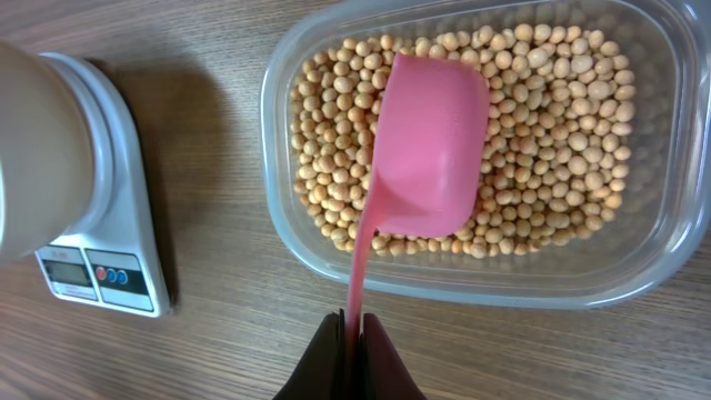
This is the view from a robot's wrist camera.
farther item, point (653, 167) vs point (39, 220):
point (39, 220)
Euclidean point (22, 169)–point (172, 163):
92 millimetres
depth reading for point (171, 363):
330 millimetres
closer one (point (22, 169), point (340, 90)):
point (340, 90)
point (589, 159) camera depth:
144 millimetres
